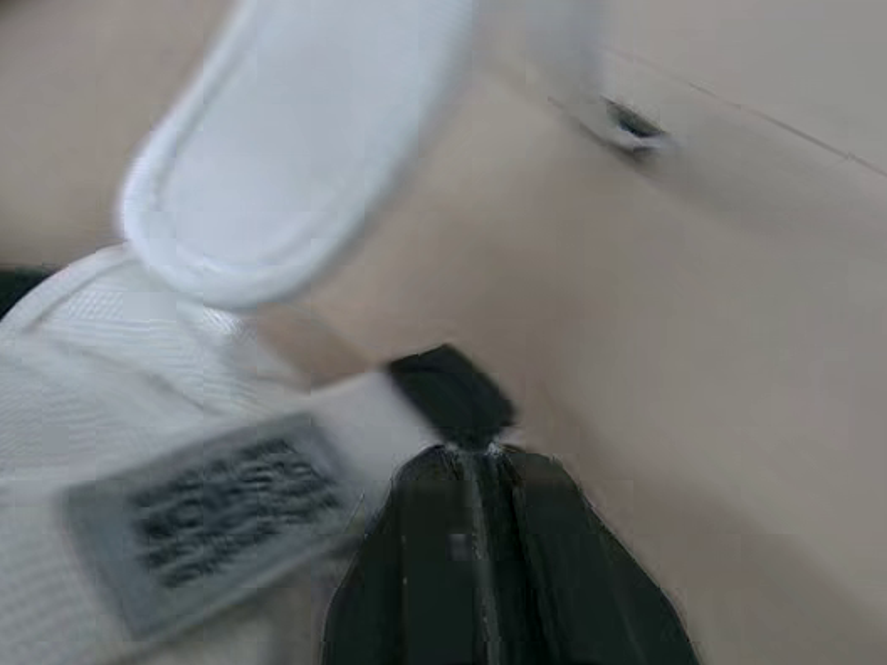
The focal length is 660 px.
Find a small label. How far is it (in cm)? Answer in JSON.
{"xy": [185, 533], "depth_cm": 6.9}
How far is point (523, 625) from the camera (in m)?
0.06
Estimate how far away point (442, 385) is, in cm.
9.5
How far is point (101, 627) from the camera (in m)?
0.06
